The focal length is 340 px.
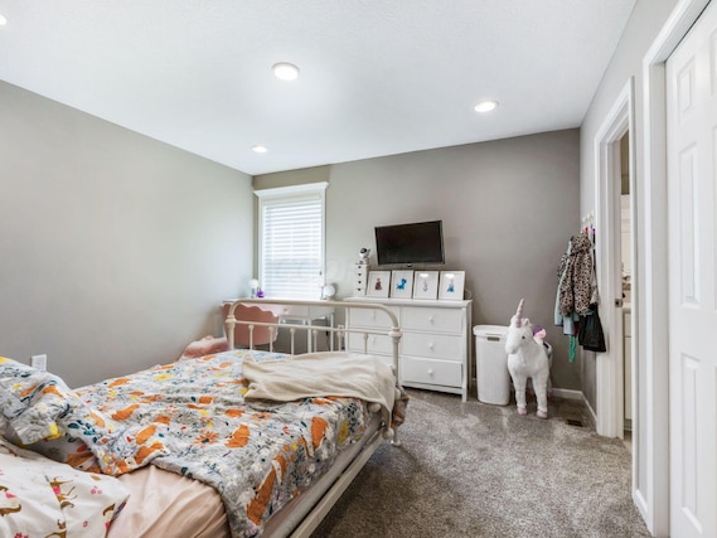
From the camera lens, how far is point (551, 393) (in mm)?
3143

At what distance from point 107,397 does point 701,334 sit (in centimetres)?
239

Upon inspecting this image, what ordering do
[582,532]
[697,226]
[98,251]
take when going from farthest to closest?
[98,251] → [582,532] → [697,226]

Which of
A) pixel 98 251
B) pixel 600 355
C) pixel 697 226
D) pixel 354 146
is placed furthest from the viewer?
pixel 354 146

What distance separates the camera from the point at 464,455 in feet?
6.96

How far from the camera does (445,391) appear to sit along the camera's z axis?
10.3ft

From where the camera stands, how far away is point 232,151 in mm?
3718

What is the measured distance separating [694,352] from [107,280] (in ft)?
12.5

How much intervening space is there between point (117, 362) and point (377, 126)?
3.11m

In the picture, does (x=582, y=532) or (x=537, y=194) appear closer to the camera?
(x=582, y=532)

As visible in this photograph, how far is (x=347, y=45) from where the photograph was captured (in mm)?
1984

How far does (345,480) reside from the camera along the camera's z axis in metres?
1.54

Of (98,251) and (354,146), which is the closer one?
(98,251)

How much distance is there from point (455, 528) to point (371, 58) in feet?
8.25

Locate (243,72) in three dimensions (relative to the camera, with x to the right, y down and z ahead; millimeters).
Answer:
(-750, -1286, 2241)

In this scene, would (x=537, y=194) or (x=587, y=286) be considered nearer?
(x=587, y=286)

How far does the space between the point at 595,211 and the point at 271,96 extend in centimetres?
249

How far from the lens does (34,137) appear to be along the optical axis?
2505mm

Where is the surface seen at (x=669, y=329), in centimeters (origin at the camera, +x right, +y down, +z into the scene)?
(129, 25, 143)

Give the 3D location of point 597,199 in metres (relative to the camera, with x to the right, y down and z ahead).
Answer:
(1.66, -0.48, 2.40)

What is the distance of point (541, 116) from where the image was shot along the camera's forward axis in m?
2.90

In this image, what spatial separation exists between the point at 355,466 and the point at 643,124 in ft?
6.86

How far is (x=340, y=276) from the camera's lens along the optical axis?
412 centimetres
